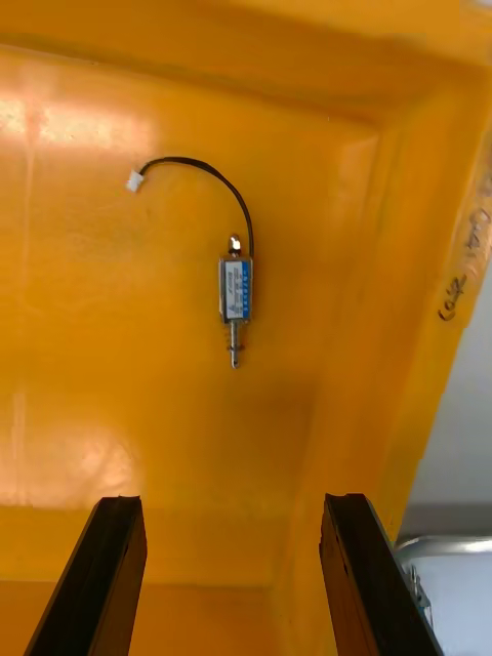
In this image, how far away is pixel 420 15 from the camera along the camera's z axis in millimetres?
119

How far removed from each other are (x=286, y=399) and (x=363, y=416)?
4.9 cm

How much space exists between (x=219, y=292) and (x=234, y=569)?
171 mm

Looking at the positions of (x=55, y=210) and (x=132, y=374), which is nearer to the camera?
(x=55, y=210)

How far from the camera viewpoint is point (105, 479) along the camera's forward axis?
0.21 metres

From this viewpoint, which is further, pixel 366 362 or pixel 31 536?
pixel 31 536

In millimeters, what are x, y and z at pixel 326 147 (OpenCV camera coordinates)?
(41, -79, 184)

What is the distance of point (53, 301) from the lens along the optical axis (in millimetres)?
188

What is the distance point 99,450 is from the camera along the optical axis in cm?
21.1

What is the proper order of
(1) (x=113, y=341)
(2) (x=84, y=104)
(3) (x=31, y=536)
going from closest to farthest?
1. (2) (x=84, y=104)
2. (1) (x=113, y=341)
3. (3) (x=31, y=536)

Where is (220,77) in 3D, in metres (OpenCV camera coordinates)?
(-0.006, -0.101, 0.167)

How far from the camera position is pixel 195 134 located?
0.18 meters

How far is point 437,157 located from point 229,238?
9.1 cm

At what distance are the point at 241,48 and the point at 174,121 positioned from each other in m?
0.04

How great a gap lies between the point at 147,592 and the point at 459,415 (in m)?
0.21

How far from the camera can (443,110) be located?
0.14m

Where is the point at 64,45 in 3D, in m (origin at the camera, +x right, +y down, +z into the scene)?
(-0.069, -0.109, 0.159)

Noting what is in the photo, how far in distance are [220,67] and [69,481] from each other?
8.33 inches

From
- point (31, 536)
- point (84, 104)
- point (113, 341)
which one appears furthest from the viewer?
point (31, 536)

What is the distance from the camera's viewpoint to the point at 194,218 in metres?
0.19

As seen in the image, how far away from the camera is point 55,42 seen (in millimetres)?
158

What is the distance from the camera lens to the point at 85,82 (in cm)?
16.6
